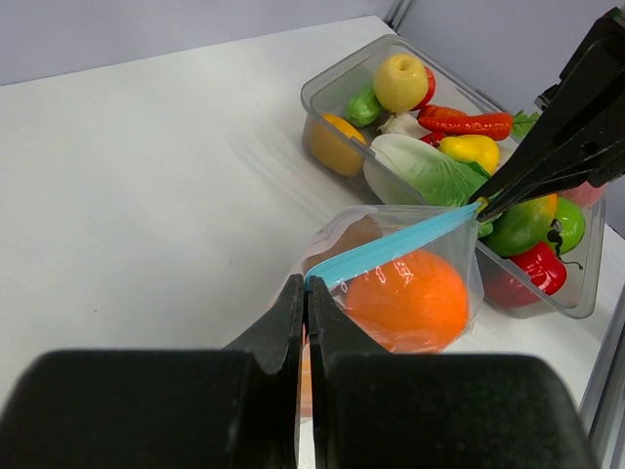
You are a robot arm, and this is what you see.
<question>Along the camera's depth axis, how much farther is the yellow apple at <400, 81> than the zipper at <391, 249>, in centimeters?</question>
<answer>32.6 cm</answer>
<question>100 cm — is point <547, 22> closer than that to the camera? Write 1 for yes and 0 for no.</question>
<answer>1</answer>
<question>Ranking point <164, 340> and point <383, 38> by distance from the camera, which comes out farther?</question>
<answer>point <383, 38></answer>
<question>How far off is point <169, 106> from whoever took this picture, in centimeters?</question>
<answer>47.9 cm</answer>
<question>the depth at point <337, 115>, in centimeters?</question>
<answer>54.6 cm</answer>
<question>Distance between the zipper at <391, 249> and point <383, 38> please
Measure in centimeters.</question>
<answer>52.0 cm</answer>
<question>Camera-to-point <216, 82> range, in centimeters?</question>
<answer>53.1 cm</answer>
